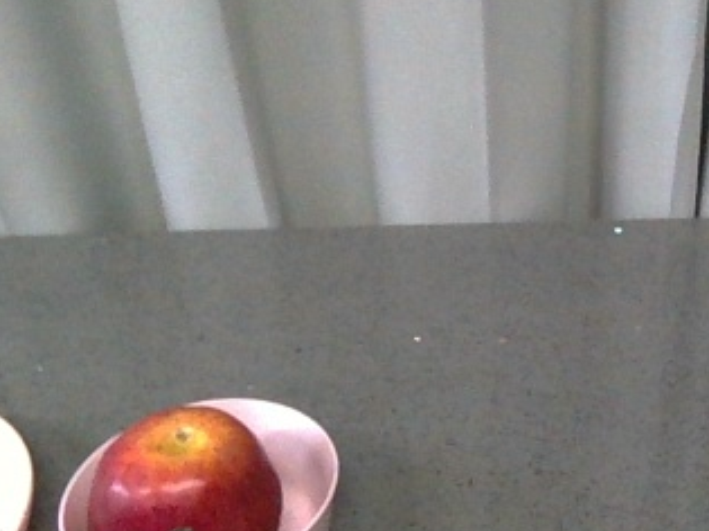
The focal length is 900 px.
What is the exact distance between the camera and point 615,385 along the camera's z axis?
505 mm

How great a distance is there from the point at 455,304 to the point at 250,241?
0.200 m

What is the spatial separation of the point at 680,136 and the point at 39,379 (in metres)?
0.467

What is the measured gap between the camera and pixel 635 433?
46.3 centimetres

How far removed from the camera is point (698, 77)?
0.624 metres

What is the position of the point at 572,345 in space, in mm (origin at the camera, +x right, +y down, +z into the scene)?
(136, 50, 548)

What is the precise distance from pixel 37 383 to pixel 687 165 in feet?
1.562

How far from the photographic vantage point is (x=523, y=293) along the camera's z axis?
618 mm

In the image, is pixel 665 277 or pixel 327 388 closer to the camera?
pixel 327 388

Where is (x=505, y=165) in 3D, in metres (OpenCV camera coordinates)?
(0.116, -0.076, 0.686)

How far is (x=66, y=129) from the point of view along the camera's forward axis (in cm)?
75.5

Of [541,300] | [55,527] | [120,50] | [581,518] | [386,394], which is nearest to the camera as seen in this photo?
[581,518]

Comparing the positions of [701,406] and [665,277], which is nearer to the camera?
[701,406]

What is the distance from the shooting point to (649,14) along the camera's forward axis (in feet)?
2.018

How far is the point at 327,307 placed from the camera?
0.624 m

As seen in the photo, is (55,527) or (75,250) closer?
(55,527)

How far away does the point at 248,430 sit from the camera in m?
0.401

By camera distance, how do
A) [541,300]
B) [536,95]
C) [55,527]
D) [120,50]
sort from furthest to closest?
1. [120,50]
2. [536,95]
3. [541,300]
4. [55,527]

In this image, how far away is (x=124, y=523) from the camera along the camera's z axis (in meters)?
0.362

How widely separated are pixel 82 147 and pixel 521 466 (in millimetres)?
478

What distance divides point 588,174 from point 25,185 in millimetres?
446

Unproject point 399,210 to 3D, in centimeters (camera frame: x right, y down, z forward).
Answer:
(3.8, -4.4, 73.4)

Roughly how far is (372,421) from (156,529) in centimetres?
16.5
